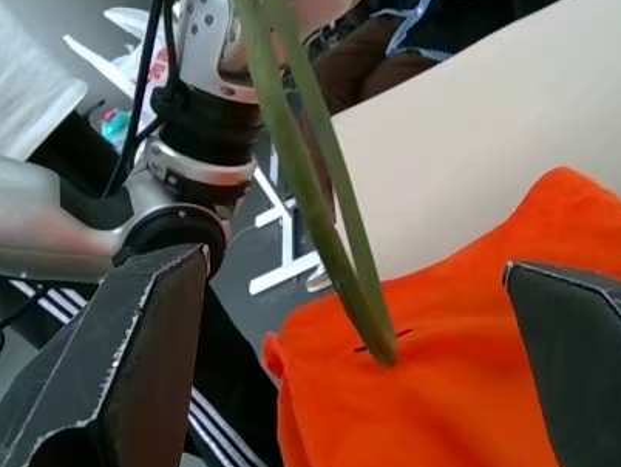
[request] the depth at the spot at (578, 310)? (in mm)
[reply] 81
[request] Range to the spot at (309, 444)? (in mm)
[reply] 289
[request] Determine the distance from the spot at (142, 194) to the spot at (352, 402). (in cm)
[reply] 16.5
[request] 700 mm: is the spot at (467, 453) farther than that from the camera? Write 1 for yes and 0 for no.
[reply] 0
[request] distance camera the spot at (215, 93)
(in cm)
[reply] 31.6
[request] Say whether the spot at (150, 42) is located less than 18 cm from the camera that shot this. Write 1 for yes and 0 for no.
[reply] 0
